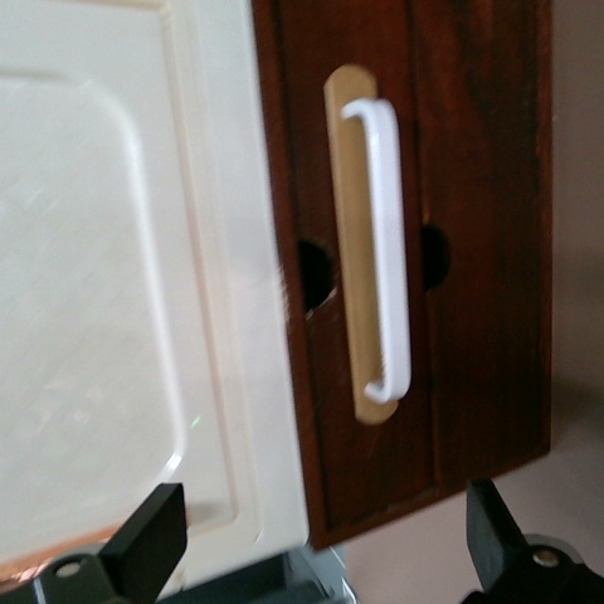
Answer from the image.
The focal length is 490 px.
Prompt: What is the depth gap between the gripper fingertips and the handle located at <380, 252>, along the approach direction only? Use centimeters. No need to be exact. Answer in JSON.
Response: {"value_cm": 10}

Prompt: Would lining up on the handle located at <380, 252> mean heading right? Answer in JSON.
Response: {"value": true}

